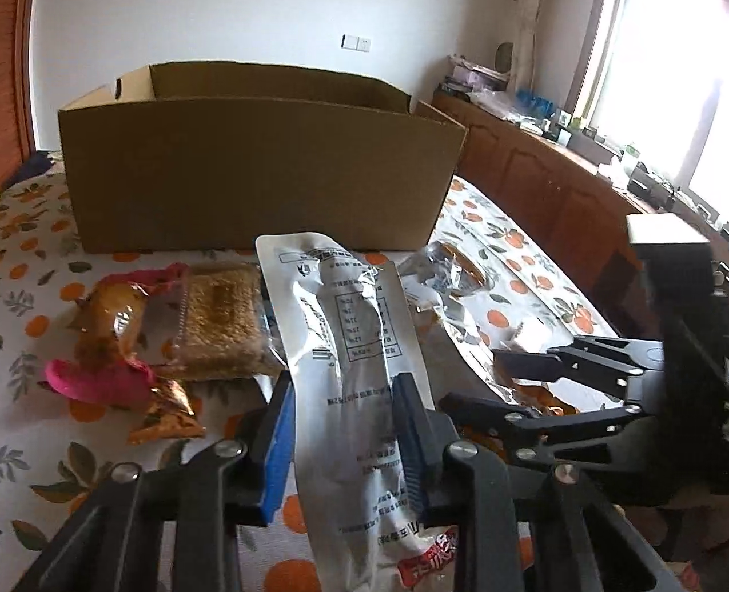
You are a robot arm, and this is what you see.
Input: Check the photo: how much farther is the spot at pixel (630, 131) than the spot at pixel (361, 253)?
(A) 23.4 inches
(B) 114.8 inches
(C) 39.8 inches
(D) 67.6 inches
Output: (C)
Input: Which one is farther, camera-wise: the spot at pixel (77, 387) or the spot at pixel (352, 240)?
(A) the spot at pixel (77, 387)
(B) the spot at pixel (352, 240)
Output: (B)
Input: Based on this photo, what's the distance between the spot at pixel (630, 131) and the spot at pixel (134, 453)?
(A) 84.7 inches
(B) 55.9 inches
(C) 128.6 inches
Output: (A)
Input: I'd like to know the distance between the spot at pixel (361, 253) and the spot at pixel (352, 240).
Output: 0.6 inches
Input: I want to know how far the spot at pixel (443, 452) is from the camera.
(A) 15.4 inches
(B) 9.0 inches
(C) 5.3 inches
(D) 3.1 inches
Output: (D)
